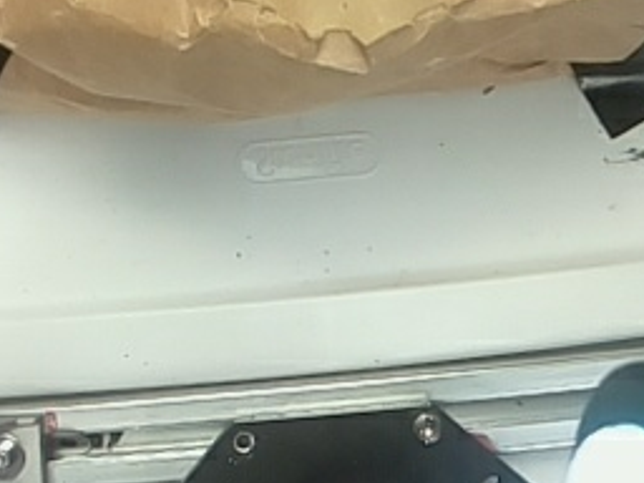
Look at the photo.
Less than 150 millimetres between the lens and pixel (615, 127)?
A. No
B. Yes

A

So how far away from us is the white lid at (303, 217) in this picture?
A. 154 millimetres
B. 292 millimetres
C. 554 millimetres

B

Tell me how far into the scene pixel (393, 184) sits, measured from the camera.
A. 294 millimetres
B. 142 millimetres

A

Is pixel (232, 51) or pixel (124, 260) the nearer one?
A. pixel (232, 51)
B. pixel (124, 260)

A

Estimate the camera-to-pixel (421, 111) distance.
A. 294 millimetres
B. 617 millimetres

A

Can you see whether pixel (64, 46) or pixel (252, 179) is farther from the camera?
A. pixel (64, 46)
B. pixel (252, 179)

B

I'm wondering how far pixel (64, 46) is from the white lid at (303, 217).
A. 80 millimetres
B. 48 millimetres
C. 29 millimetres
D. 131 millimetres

D

